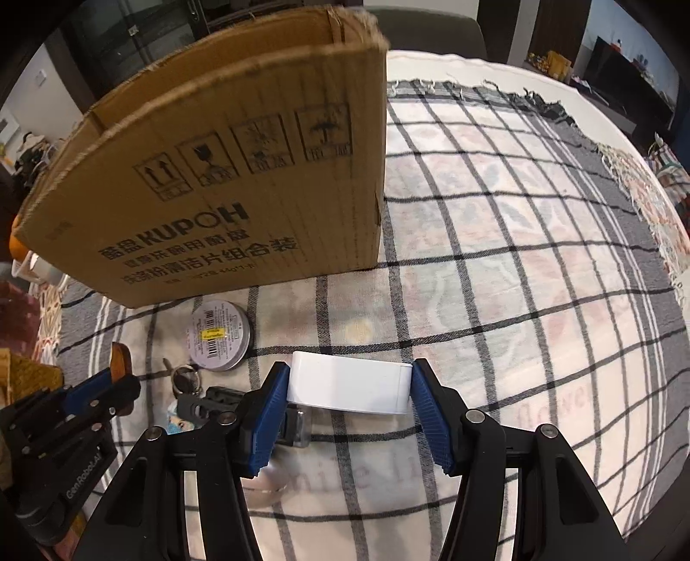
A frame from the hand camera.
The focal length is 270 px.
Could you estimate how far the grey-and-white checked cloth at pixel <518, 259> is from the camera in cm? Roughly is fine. 19
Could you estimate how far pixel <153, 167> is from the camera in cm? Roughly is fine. 7
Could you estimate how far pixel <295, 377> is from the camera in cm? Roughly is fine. 10
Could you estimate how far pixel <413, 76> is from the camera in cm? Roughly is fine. 31
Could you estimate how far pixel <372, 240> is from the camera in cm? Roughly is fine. 15
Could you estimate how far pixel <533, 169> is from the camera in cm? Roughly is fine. 22
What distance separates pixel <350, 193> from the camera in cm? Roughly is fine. 11
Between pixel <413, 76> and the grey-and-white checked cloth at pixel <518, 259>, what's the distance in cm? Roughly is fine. 35
